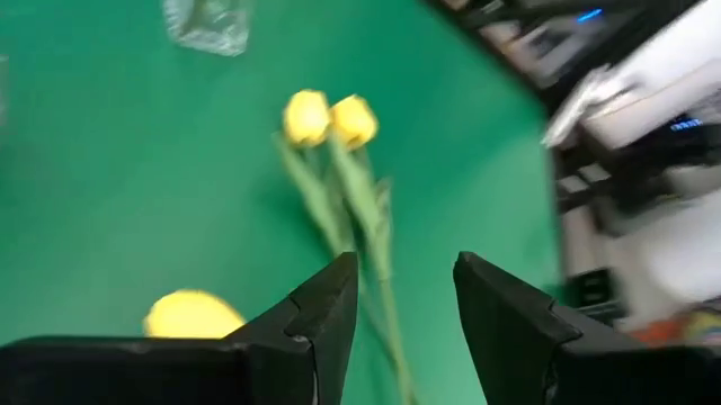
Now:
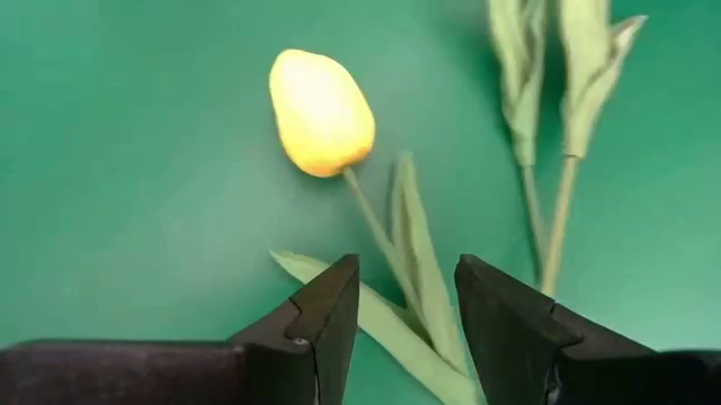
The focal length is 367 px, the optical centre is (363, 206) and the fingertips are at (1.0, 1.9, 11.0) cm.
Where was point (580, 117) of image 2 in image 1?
[380, 249]
